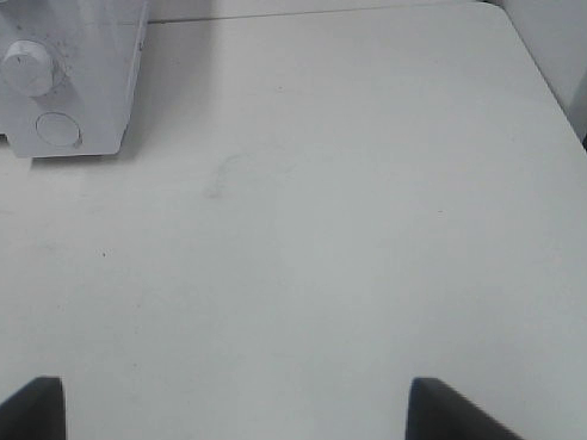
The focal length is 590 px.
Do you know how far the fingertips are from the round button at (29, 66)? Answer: Something like 38.8 cm.
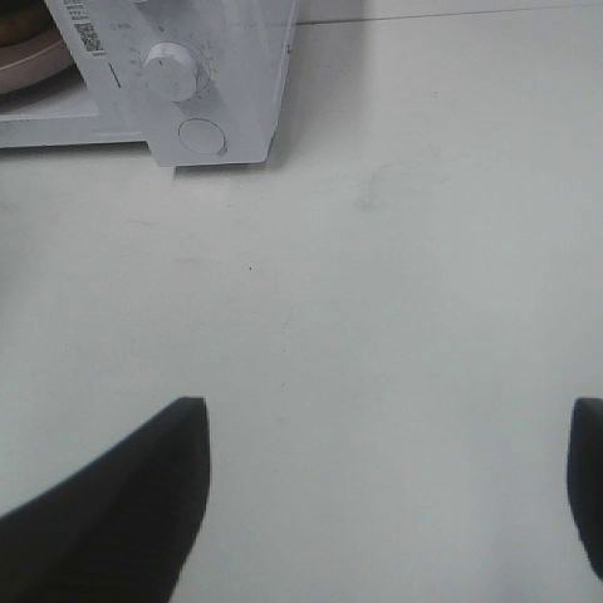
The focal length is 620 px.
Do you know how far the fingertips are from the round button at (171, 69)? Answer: Something like 38.8 cm.
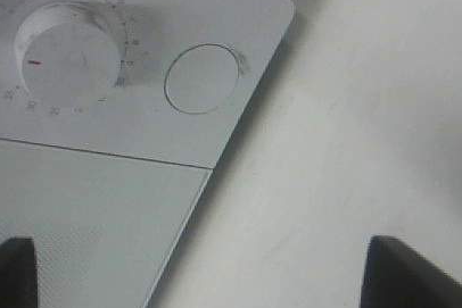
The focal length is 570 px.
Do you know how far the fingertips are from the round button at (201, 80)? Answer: Something like 14.2 cm.
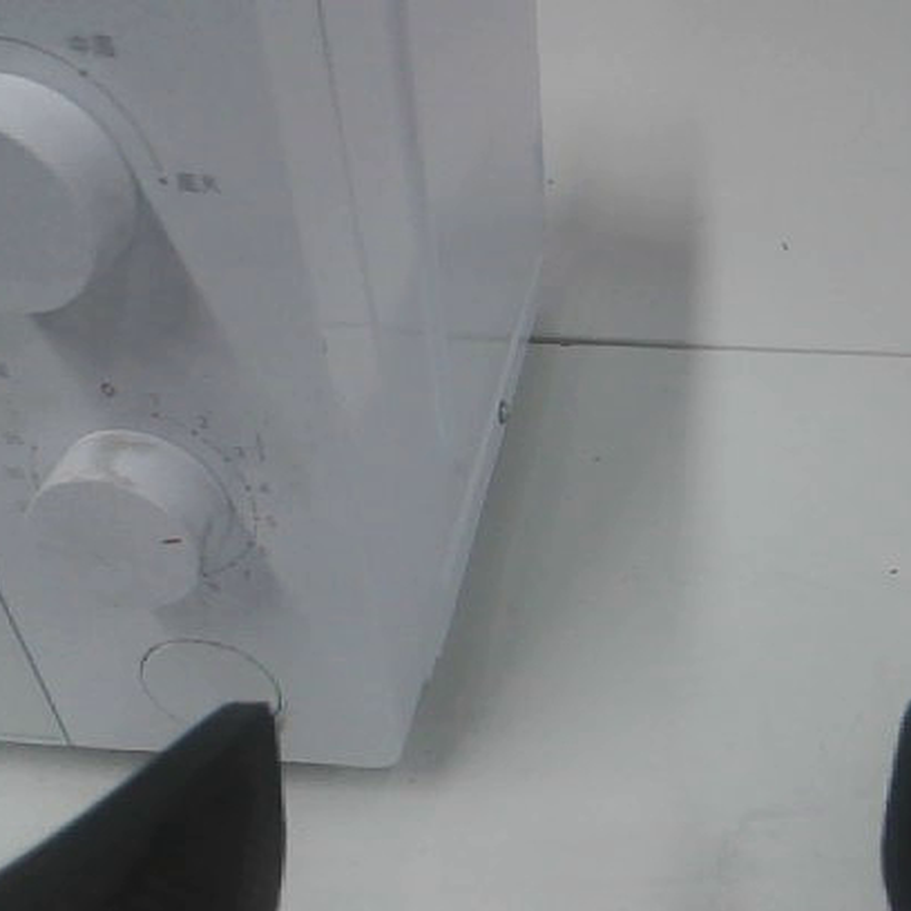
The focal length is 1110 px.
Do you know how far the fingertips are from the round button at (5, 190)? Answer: Something like 14.2 cm.
